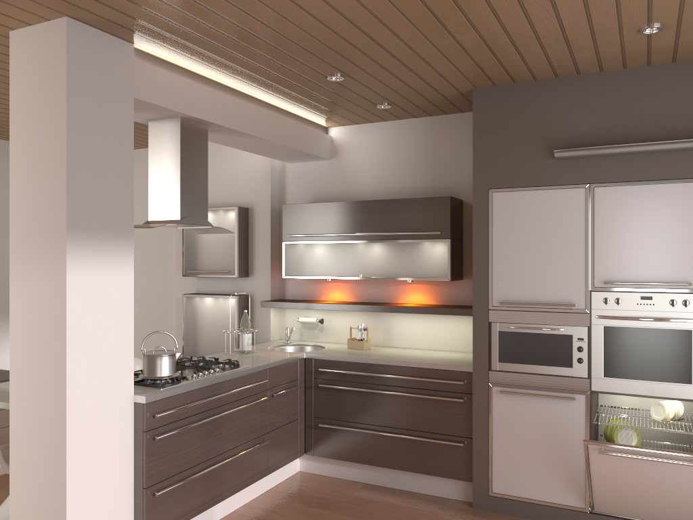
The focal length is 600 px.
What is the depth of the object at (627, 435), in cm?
364.3
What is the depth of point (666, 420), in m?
3.651
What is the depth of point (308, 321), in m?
5.005
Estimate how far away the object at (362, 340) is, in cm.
468.6
